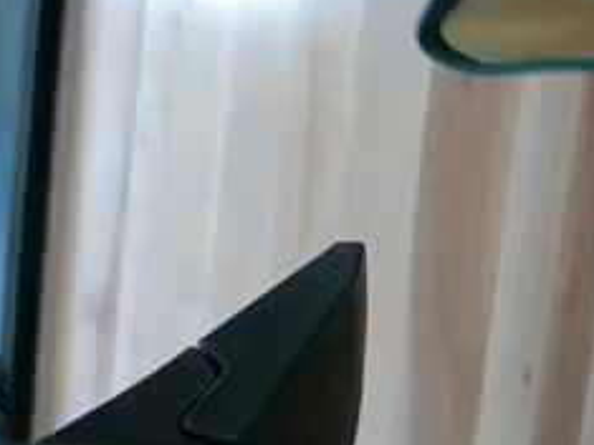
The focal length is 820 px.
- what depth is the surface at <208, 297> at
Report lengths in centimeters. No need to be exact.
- 45 cm.
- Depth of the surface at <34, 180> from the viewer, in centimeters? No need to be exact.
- 58 cm.
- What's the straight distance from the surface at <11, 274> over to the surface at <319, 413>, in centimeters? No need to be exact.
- 54 cm.
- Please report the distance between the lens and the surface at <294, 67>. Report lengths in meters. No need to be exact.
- 0.39 m.
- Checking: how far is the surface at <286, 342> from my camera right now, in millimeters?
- 79 mm.
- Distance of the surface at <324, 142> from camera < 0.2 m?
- No.
